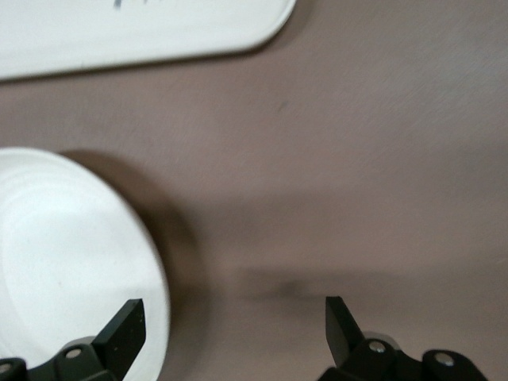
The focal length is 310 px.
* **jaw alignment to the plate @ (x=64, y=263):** 12.6 centimeters to the left, 0.2 centimeters up
